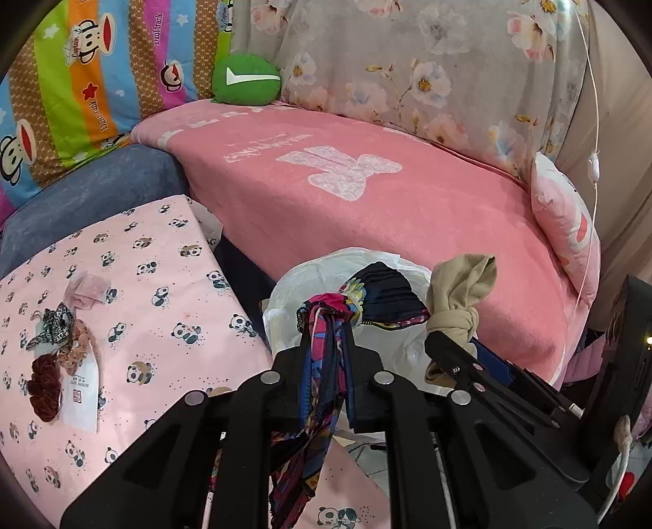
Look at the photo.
**Question:** What's the camera depth reading for the surface at 247,323? (Unit: cm)
**Answer:** Roughly 27.5 centimeters.

**Question:** Looking at this photo, is the surface at 175,104 farther from the camera than the surface at 501,282?
**Answer:** Yep.

**Question:** Would you say the surface at 503,308 or the surface at 514,200 is farther from the camera?
**Answer:** The surface at 514,200.

**Question:** Distance, the surface at 175,104 to the surface at 247,323? (Unit: cm)
**Answer:** Roughly 111.9 centimeters.

